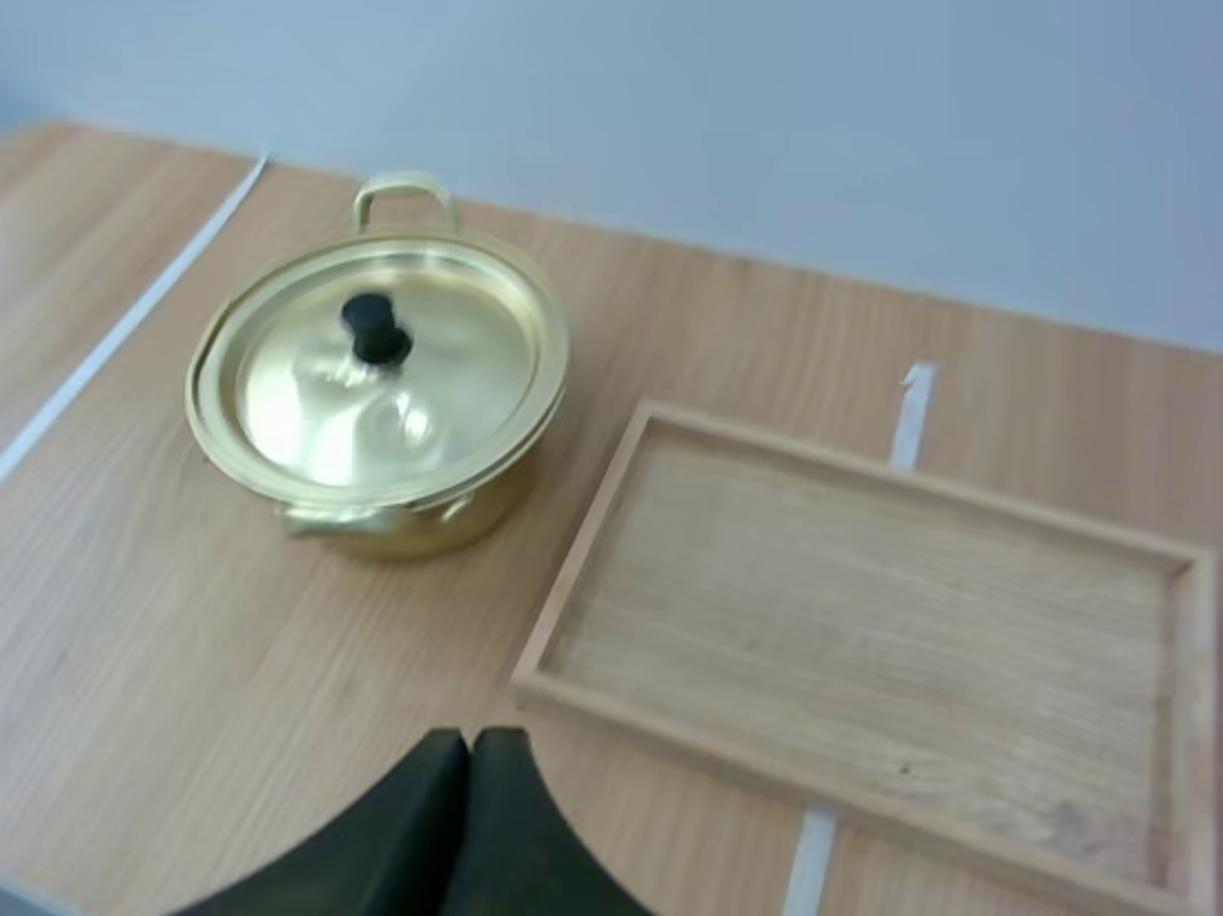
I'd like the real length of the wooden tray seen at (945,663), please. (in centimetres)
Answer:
It comes to about 25.8 centimetres.
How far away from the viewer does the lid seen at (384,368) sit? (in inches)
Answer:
It's 14.5 inches away.
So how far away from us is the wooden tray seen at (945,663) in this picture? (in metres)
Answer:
Around 0.354 metres.
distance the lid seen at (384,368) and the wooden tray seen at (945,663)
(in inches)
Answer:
Close to 10.4 inches.
